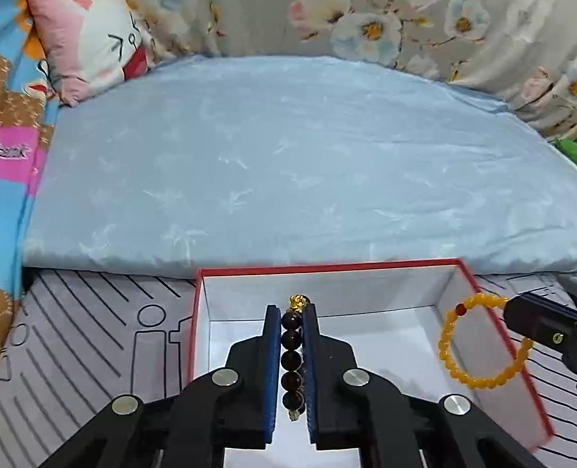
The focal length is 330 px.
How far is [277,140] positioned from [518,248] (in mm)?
378

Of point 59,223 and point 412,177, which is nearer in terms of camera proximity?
point 59,223

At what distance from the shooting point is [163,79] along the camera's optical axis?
723 mm

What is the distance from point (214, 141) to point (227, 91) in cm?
27.2

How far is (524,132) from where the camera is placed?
2.672ft

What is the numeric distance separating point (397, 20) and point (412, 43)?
9.8cm

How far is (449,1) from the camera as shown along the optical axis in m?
0.727

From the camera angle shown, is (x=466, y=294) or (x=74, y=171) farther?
(x=74, y=171)

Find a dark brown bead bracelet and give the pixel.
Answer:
(291, 360)

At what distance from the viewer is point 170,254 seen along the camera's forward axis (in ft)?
0.938

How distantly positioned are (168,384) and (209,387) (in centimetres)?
18.7

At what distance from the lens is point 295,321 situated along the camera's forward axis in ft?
0.409

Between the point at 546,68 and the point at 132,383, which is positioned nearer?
the point at 132,383

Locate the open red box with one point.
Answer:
[524,365]

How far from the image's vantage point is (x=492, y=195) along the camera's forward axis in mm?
445

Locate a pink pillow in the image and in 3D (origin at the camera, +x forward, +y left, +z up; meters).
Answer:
[93, 33], at (0.549, 0.449, 0.459)

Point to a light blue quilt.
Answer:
(317, 166)

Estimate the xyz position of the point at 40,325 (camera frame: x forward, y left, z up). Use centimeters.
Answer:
(23.5, 23.4, -8.8)

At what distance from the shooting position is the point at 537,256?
1.124ft

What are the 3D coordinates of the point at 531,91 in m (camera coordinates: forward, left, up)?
(0.841, -0.863, 0.502)

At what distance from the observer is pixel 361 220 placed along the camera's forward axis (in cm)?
35.3
